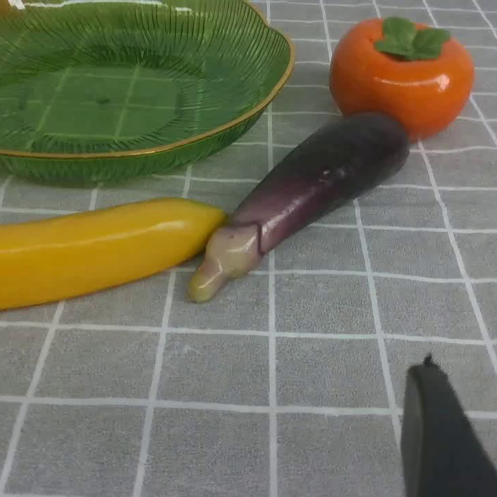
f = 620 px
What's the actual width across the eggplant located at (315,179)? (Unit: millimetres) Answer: I'd put it at 34 mm.
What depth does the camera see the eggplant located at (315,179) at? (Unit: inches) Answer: The depth is 12.4 in.
